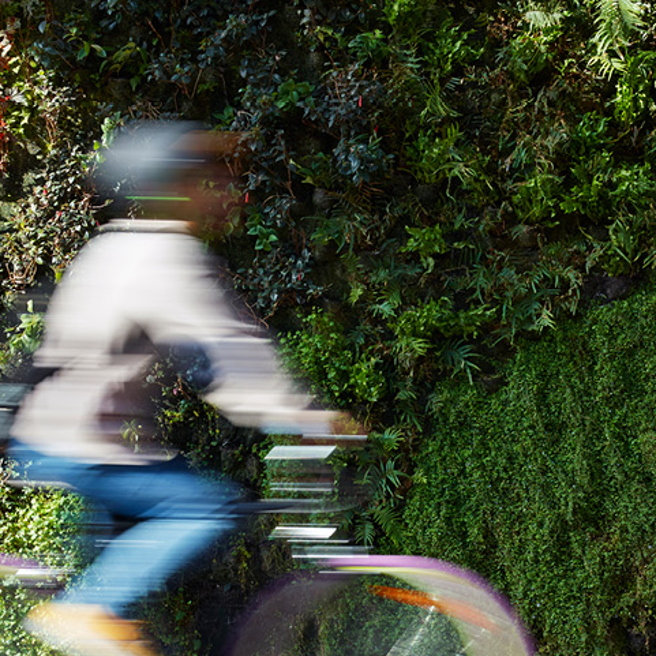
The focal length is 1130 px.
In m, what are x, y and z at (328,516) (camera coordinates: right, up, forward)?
(0.01, -0.69, 4.33)

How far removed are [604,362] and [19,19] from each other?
3.30m

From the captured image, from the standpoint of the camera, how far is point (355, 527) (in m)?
5.37

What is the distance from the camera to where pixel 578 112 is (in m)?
5.14

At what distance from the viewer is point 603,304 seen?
516cm

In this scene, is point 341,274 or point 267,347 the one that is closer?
point 267,347

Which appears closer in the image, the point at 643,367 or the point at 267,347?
the point at 267,347

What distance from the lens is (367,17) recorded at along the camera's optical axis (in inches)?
209

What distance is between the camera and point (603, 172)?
5.05 meters

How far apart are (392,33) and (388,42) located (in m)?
0.06

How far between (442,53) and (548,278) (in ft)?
3.85

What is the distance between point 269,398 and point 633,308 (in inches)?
83.9

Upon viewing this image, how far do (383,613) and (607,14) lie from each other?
275cm

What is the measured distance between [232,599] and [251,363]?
7.09ft

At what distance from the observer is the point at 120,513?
3999 millimetres

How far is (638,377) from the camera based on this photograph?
5.12 m

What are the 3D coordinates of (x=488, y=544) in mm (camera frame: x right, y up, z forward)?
(744, -983, 5257)

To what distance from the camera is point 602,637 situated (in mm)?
5154

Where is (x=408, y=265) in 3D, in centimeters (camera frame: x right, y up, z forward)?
(38, 30, 534)

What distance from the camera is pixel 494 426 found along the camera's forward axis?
520 centimetres
